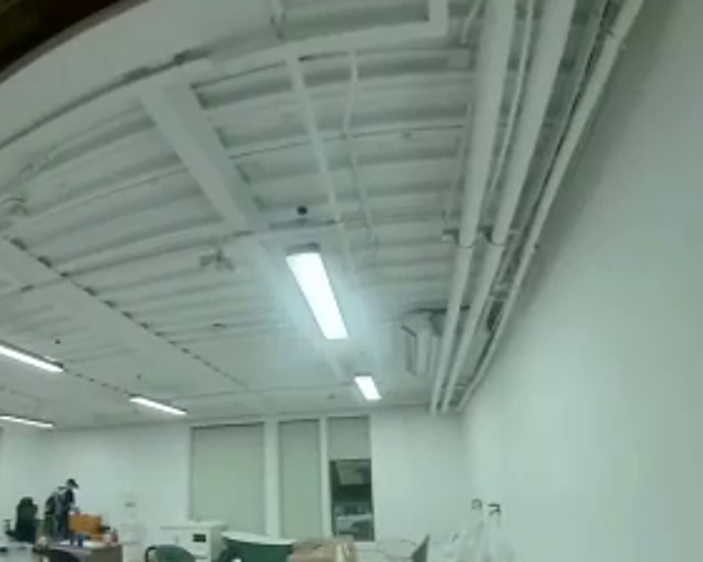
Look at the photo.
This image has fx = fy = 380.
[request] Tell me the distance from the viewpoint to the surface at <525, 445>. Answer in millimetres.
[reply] Along the camera's viewing axis, the surface at <525, 445> is 2417 mm out.
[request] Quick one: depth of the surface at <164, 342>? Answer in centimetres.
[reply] The range from the camera to the surface at <164, 342> is 362.8 cm.
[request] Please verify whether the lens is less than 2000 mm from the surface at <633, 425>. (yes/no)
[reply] yes
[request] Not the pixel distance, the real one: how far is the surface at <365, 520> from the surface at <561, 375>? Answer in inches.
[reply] The surface at <561, 375> lies at a distance from the surface at <365, 520> of about 130.7 in.
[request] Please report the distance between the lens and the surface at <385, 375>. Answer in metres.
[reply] Along the camera's viewing axis, the surface at <385, 375> is 4.151 m out.
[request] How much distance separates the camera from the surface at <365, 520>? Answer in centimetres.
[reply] The surface at <365, 520> appears at a camera distance of 394.3 cm.
